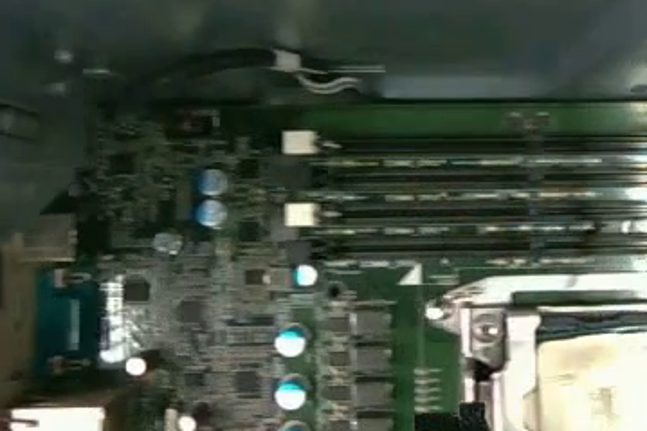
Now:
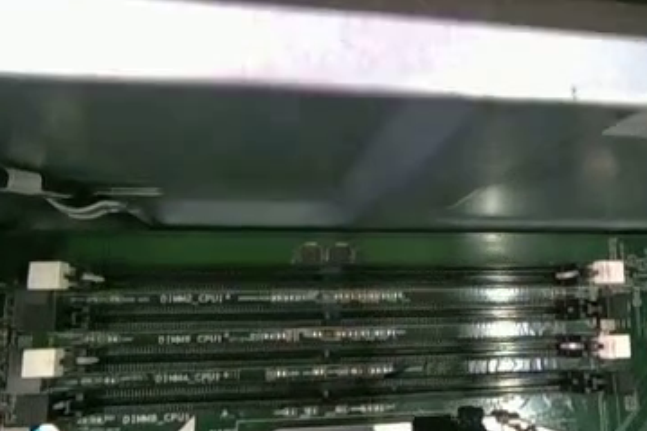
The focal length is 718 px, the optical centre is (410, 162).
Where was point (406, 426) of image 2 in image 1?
[604, 278]
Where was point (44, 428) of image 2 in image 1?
[302, 268]
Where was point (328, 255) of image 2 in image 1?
[531, 124]
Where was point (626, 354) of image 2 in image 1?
out of view
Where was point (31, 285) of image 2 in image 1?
[286, 151]
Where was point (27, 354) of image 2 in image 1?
[289, 207]
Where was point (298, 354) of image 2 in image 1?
[507, 212]
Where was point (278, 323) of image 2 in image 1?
[488, 184]
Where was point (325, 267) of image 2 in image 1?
[528, 135]
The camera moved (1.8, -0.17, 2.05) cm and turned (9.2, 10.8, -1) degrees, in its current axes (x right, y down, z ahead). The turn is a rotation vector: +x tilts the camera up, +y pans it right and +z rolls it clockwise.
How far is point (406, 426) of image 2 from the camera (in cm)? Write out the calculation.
In image 1: (604, 278)
Lens distortion: small
Without the rotation = (604, 278) rotated by (-9.2, -10.8, 1) degrees = (466, 397)
Shift in x = 466 − 406 = 60 px
Pixels from centre = 466 − 410 = 56 px
Depth = (focal length × move right − pixels from centre × move ahead) ÷ shift = (718 × 1.8 − 56 × 2.05) ÷ 60 = (1292.4 − 114.8) ÷ 60 = 1177.6 ÷ 60 = 19.6 cm
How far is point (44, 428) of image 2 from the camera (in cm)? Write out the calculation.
In image 1: (302, 268)
Lens distortion: small
Without the rotation = (302, 268) rotated by (-9.2, -10.8, 1) degrees = (147, 395)
Shift in x = 147 − 44 = 103 px
Pixels from centre = 147 − 410 = -263 px
Depth = (focal length × move right − pixels from centre × move ahead) ÷ shift = (718 × 1.8 − (-263) × 2.05) ÷ 103 = (1292.4 − (-539.15)) ÷ 103 = 1831.55 ÷ 103 = 17.8 cm
